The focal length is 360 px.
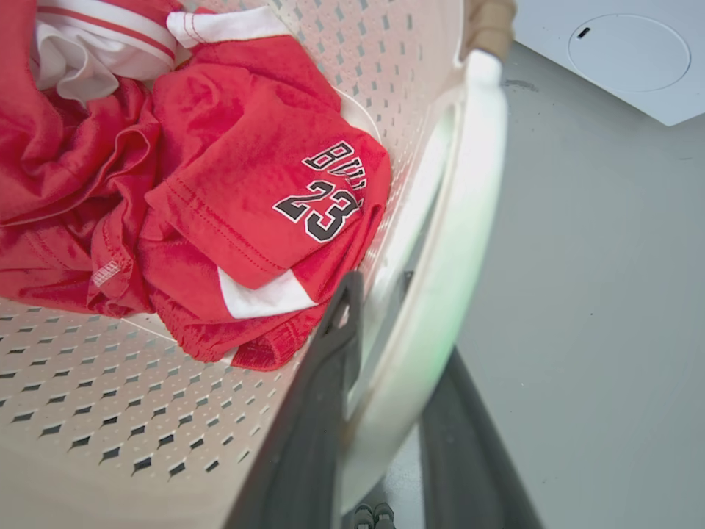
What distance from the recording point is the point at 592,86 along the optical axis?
1.397 feet

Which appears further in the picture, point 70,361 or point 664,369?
point 664,369

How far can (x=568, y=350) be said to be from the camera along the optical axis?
0.407 meters

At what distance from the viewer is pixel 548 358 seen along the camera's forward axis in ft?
1.334

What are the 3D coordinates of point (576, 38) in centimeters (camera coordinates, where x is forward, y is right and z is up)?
(35.9, 23.5, 23.9)

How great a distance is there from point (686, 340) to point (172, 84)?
57.1 cm

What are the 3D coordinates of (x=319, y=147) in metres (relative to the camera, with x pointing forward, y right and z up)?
(0.209, -0.019, 0.067)

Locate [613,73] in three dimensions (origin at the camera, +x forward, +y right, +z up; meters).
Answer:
(0.376, 0.290, 0.213)

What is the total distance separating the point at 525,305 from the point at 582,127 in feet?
0.771

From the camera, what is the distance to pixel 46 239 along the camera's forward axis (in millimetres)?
196

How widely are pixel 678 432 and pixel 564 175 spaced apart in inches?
13.08

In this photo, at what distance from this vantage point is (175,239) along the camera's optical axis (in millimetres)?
200

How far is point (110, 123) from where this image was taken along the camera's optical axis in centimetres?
20.3

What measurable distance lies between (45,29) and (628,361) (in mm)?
577

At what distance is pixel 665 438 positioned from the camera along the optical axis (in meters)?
0.389

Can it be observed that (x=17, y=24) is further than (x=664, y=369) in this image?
No

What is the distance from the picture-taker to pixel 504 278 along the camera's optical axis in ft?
1.381

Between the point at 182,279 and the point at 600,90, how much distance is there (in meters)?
0.513

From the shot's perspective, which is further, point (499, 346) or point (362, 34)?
point (499, 346)

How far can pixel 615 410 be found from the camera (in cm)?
39.6

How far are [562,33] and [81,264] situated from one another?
0.472 m
